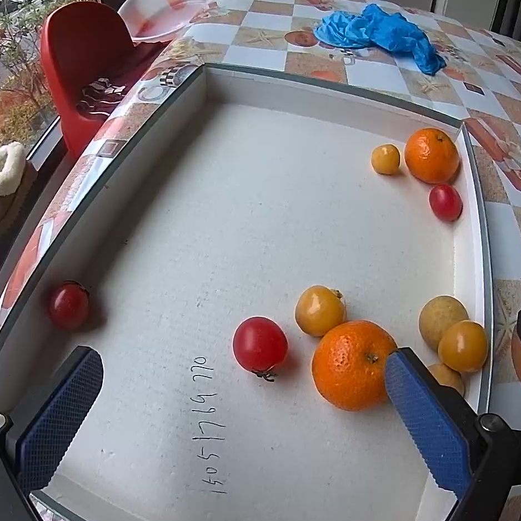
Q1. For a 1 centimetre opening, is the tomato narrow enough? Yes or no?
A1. no

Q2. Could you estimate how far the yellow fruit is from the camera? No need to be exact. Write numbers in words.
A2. fifteen centimetres

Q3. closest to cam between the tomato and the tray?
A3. the tomato

